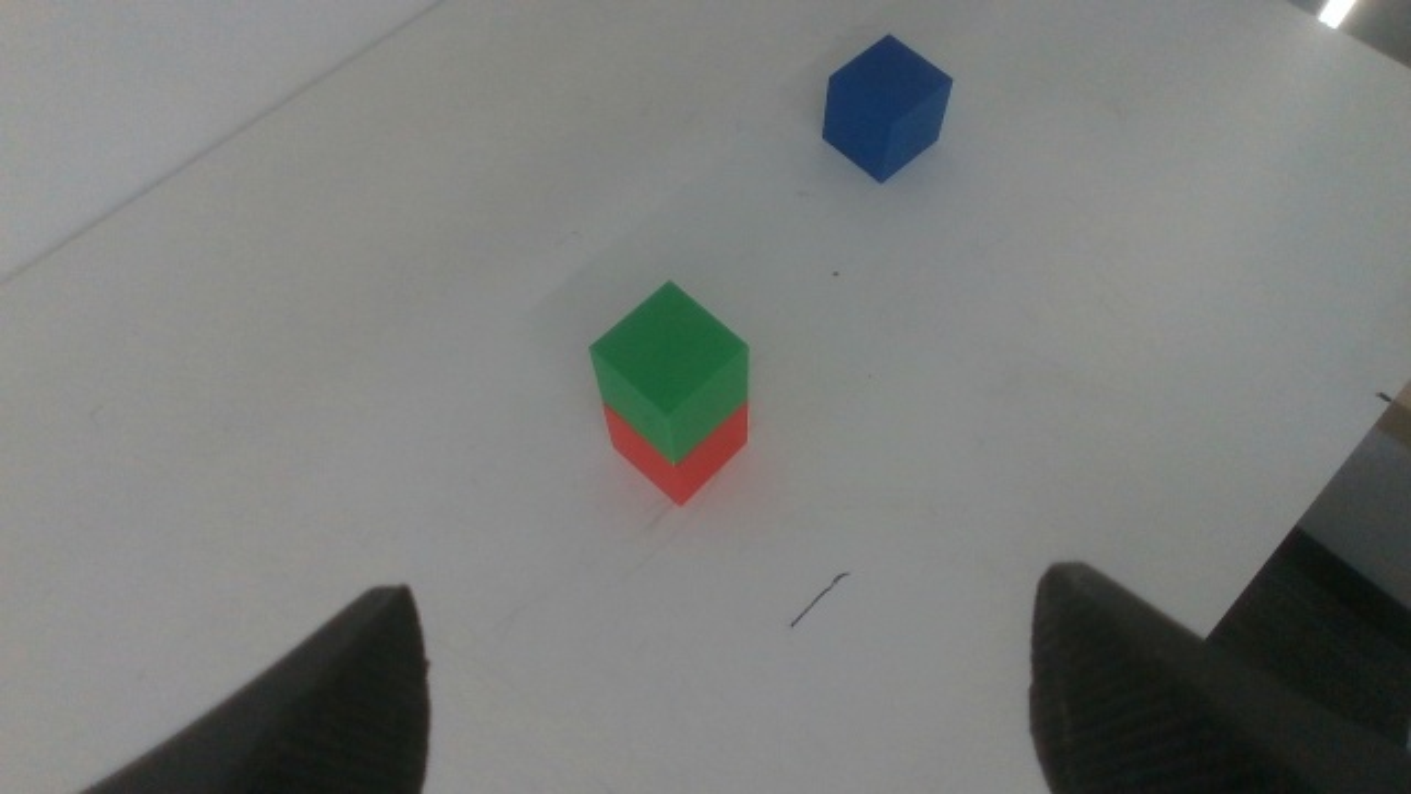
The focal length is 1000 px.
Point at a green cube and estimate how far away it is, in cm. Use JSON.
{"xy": [669, 356], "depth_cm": 42.7}
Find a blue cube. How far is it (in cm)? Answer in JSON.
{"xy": [889, 91], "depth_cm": 57.3}
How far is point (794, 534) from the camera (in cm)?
50.2
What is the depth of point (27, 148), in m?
0.550
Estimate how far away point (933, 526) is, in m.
0.500
